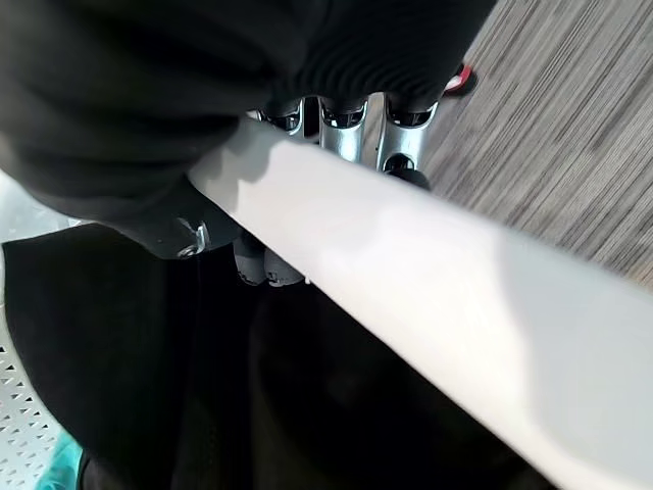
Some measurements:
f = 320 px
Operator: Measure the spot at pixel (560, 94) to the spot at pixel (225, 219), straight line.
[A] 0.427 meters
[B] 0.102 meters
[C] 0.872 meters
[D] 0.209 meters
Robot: C
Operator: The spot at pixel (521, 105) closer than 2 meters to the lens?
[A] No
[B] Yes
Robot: B
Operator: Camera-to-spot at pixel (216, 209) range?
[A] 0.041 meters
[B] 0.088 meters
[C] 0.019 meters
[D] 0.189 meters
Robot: B
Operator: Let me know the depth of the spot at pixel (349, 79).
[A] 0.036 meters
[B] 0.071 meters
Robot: B
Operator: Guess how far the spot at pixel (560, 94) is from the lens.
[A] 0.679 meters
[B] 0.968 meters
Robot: A
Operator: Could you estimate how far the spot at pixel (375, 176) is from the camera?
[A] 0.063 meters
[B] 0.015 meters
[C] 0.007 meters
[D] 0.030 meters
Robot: A
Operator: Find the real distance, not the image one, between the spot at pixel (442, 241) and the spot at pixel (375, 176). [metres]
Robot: 0.018 meters
